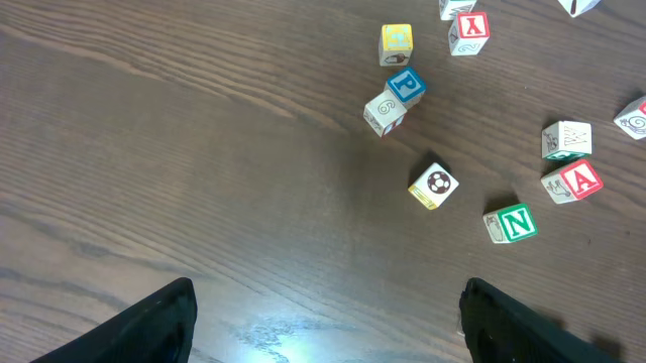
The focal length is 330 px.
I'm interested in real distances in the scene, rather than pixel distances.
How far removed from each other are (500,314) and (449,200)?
271 millimetres

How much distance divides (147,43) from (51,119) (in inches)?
5.40

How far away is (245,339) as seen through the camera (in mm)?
310

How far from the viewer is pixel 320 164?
34.2 centimetres

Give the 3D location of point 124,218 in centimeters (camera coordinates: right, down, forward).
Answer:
(-20.9, 3.8, 33.9)

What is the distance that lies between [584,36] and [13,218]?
0.652 metres

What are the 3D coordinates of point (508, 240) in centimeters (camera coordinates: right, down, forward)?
(16.4, 5.3, 29.2)

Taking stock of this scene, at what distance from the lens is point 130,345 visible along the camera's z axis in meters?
0.069

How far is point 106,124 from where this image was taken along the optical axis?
36.2 cm

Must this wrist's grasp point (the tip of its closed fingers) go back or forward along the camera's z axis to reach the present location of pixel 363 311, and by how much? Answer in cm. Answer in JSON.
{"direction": "forward", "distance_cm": 21.6}

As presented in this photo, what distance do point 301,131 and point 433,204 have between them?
154 mm

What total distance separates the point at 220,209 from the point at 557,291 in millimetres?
338

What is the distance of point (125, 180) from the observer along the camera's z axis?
0.348 meters

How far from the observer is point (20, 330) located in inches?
12.61

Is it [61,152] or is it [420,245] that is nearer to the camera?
[420,245]

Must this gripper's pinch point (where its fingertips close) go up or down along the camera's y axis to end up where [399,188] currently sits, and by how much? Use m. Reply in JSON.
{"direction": "up", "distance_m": 0.027}

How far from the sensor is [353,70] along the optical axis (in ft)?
1.193

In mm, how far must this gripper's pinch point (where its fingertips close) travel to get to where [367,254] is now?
234

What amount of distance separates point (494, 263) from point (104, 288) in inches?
15.19

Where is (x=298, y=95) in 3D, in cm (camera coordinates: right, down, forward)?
(-2.9, -9.5, 36.0)

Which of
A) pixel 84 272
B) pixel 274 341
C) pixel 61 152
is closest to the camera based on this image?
pixel 274 341

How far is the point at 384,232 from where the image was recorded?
0.326 m

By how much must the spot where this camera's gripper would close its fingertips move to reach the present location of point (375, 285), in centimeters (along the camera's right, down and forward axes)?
(5.0, 6.7, 22.1)

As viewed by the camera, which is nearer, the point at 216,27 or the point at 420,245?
the point at 420,245

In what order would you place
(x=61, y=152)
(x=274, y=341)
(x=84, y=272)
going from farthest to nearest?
(x=61, y=152) > (x=84, y=272) > (x=274, y=341)

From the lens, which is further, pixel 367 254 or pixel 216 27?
pixel 216 27

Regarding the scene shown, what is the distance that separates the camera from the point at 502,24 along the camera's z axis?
1.208ft
